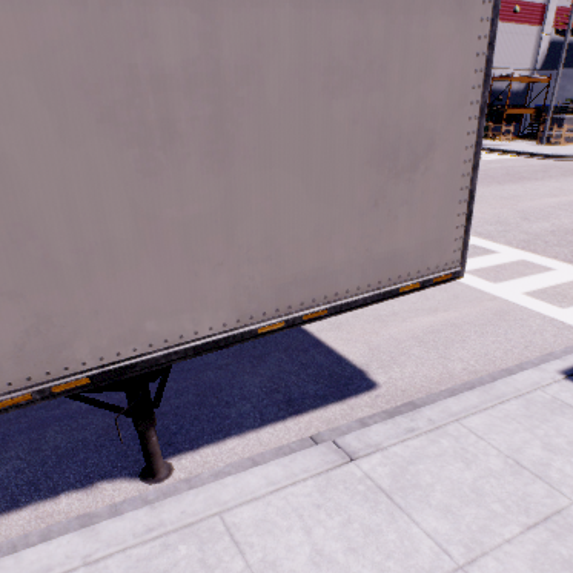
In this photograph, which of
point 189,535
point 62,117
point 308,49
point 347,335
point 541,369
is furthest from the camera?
point 347,335

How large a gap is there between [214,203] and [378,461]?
2535 millimetres

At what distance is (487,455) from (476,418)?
58 centimetres

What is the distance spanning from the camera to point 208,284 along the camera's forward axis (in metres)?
3.78

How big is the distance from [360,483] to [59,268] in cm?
277

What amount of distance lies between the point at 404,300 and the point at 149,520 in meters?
6.06

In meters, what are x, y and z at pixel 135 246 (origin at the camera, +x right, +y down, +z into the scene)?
(-1.02, -0.25, 3.44)

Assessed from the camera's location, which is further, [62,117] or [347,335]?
[347,335]

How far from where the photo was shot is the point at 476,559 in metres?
3.14

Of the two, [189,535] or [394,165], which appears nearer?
[189,535]

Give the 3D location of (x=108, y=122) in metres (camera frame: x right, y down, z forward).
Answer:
(-1.07, -0.96, 3.16)

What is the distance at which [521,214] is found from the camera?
1522 cm

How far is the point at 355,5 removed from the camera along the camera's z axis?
3.73 m

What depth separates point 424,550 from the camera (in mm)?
3218

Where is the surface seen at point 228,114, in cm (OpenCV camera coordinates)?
(-39, -112, 350)

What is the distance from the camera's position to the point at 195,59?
3307 millimetres

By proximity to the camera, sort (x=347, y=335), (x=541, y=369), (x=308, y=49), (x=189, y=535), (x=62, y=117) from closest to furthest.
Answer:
(x=62, y=117)
(x=189, y=535)
(x=308, y=49)
(x=541, y=369)
(x=347, y=335)

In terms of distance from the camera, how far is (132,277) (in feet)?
11.4

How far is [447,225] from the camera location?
4.84 meters

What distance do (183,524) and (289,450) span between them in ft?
4.54

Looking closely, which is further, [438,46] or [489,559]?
[438,46]

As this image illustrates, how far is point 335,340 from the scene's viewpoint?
7.00 metres

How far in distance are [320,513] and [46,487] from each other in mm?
2463
